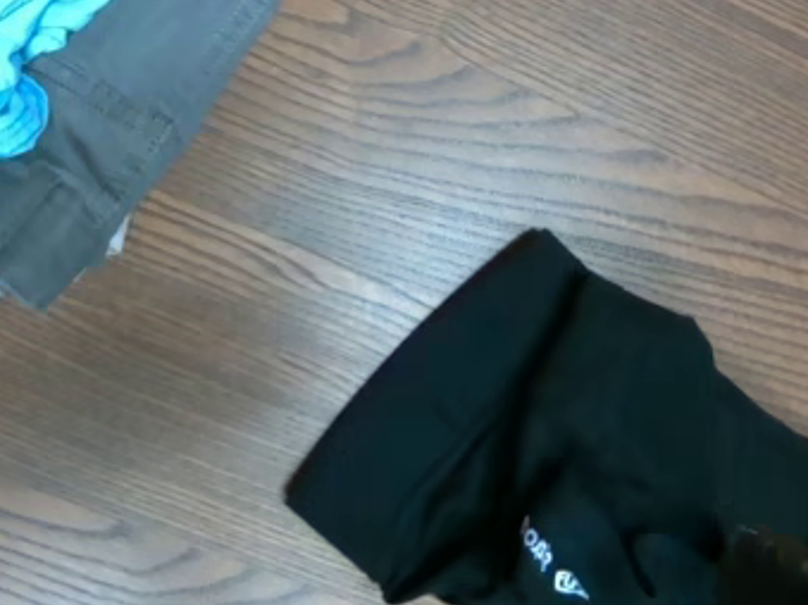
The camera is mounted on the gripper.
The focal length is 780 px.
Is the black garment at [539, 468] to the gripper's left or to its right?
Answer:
right
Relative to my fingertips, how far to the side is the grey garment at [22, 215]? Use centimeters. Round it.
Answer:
13 cm left
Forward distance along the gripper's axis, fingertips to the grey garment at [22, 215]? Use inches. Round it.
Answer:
roughly 8 in
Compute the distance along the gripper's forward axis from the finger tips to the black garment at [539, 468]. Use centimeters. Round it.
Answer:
roughly 25 cm
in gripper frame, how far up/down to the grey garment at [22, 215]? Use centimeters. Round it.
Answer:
4 cm down
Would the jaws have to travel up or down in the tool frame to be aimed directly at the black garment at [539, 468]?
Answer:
down
